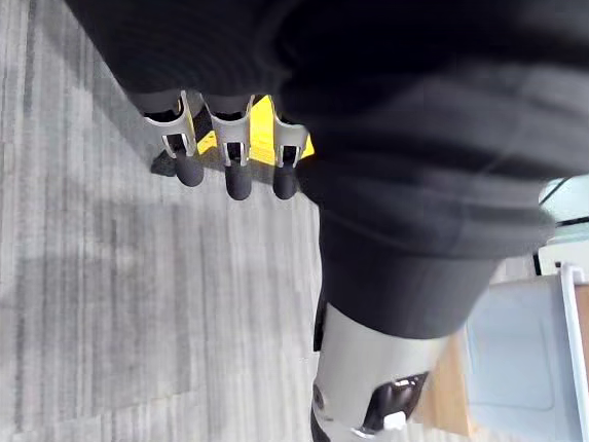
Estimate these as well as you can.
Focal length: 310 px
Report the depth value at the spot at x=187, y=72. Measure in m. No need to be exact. It's roughly 0.07 m from the lens.
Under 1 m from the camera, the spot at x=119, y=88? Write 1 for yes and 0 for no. 1
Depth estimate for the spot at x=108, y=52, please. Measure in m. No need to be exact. Roughly 0.08 m from the viewpoint.
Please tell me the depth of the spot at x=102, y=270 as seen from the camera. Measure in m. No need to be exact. Somewhere near 0.53 m.
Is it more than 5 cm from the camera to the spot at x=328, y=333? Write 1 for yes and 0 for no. 1
